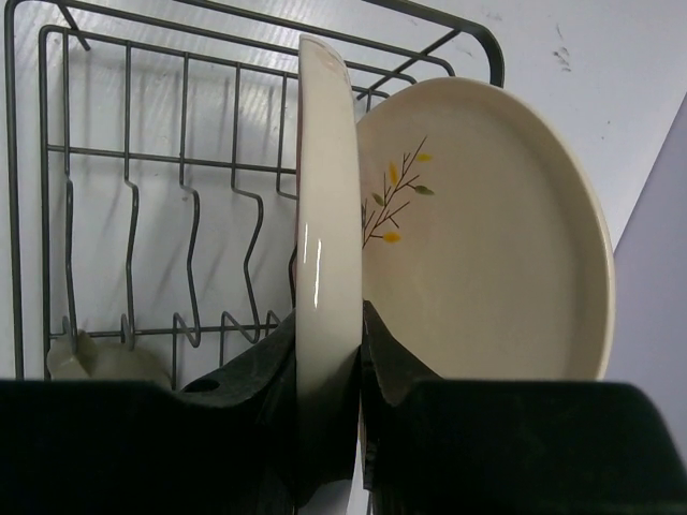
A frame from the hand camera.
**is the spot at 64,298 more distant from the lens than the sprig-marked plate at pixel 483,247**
Yes.

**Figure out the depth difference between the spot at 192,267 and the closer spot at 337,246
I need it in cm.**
18.8

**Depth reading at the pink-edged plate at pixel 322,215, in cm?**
10.2

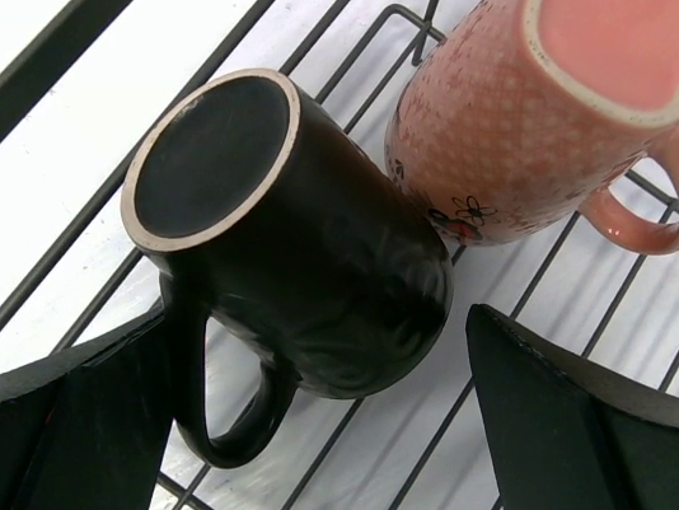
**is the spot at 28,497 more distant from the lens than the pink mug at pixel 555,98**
No.

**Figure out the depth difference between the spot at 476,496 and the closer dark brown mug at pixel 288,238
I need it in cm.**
8.9

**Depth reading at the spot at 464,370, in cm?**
19.9

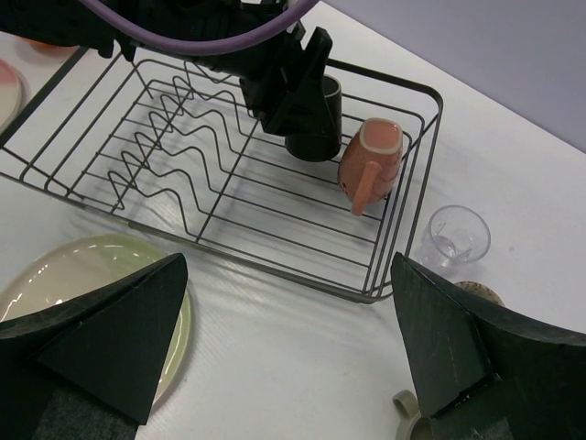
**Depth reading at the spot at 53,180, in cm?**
42.2

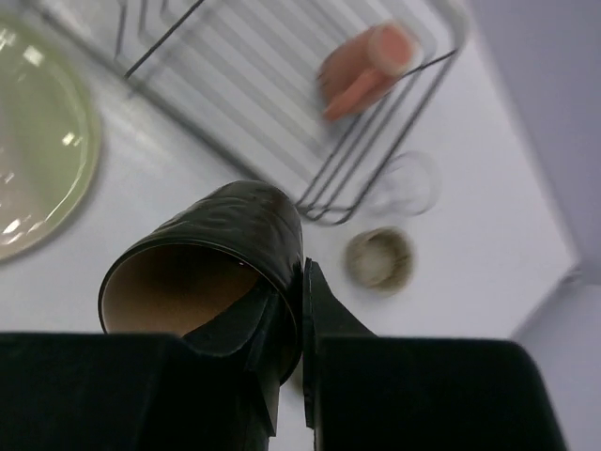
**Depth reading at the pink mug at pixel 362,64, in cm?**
32.3

